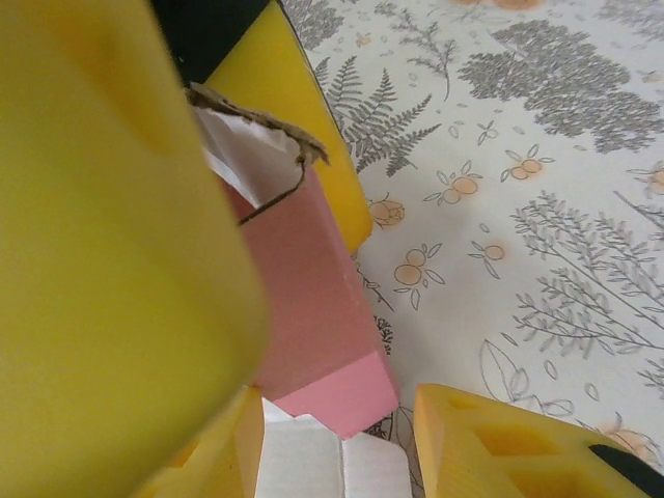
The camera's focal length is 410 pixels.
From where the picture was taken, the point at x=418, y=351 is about 175 mm away.
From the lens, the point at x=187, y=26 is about 102 mm away.
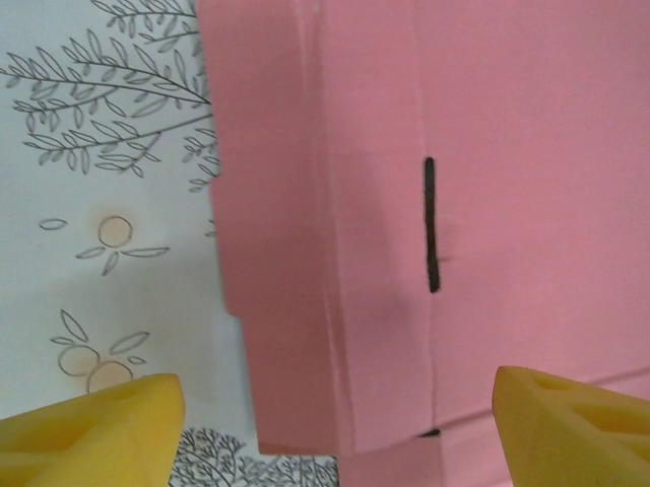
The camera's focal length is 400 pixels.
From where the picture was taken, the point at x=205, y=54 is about 101 mm away.
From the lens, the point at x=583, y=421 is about 65 mm away.
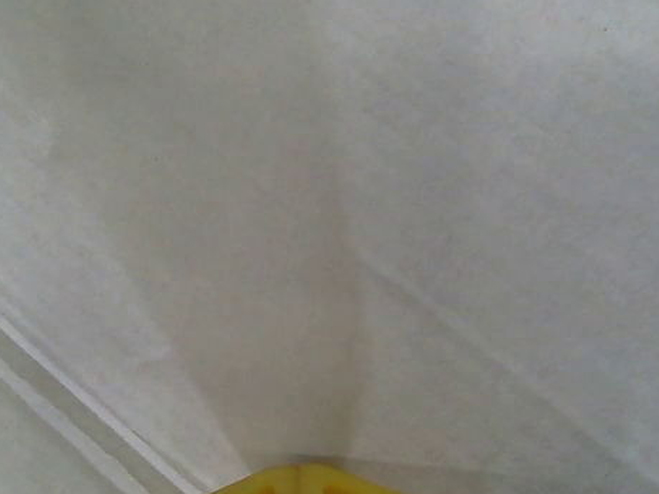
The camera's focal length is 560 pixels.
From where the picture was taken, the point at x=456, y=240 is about 87 mm away.
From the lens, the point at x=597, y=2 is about 83 mm away.
